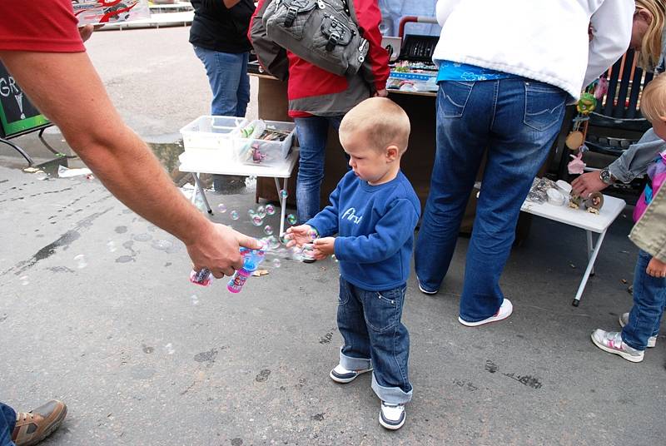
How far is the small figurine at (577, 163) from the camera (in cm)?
330.5
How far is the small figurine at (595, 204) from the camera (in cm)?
297.5
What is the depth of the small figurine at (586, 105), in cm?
318.0
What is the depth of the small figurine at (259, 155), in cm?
349.2
